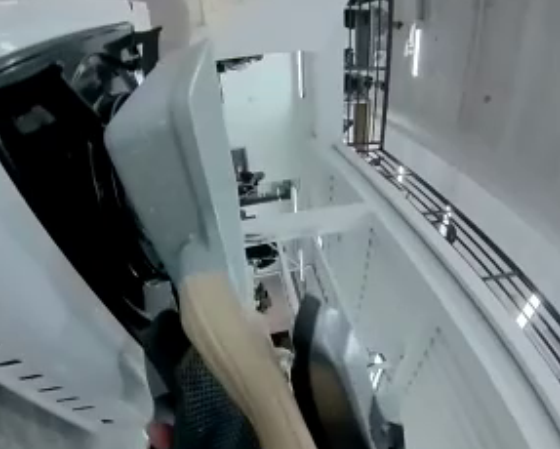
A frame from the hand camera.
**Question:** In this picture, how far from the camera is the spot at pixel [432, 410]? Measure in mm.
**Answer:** 2544mm.

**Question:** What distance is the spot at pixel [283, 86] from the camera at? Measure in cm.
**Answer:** I'd estimate 586.7cm.

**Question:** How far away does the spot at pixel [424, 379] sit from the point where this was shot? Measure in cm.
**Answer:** The spot at pixel [424, 379] sits about 272.6cm away.

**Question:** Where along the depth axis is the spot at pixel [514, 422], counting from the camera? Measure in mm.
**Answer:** About 1213mm.

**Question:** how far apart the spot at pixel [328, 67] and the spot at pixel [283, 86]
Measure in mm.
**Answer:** Looks like 1368mm.

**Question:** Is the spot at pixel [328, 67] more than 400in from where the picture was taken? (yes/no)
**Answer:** No

